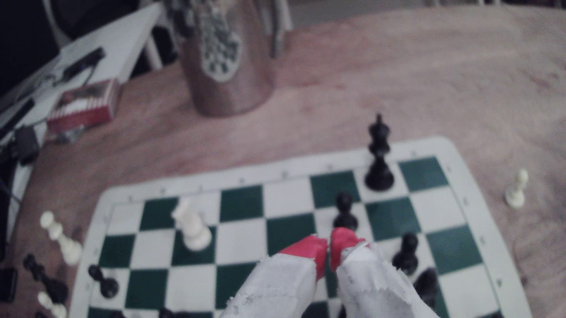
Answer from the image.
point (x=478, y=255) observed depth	0.22 m
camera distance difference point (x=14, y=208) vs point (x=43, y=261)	0.09 m
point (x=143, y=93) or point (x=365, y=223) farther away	point (x=143, y=93)
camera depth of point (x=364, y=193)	0.28 m
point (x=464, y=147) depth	0.31 m
